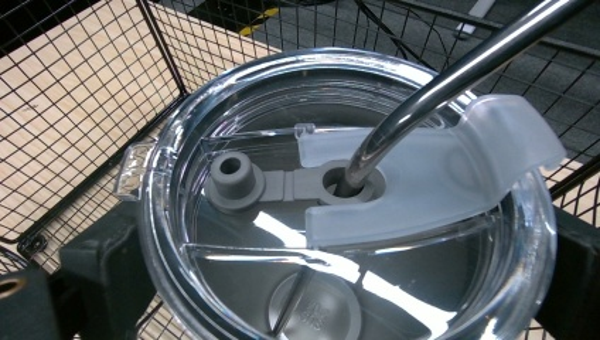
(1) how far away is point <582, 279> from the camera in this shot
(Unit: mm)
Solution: 61
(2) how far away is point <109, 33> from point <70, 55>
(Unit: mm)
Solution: 58
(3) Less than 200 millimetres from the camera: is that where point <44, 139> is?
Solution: No
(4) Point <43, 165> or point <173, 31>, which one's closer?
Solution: point <43, 165>
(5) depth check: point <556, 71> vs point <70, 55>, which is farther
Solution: point <556, 71>
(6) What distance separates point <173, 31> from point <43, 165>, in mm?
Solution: 229
